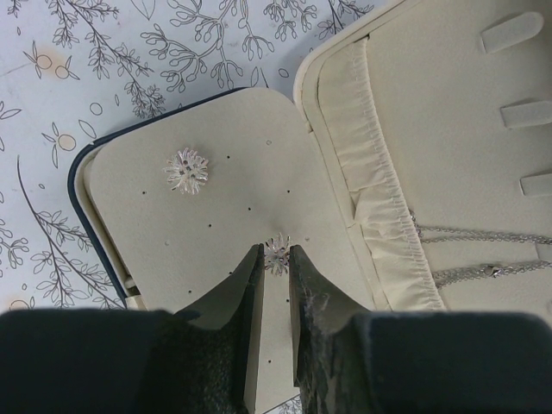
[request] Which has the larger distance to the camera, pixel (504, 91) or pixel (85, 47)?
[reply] Looks like pixel (85, 47).
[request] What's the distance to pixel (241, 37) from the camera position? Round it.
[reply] I'd estimate 19 centimetres.
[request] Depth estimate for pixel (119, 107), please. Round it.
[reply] Depth: 18 centimetres.
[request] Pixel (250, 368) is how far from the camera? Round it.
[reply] Somewhere near 8 centimetres.
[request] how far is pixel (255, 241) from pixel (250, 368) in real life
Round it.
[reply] About 9 centimetres apart.
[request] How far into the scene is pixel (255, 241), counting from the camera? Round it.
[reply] It's about 16 centimetres away.
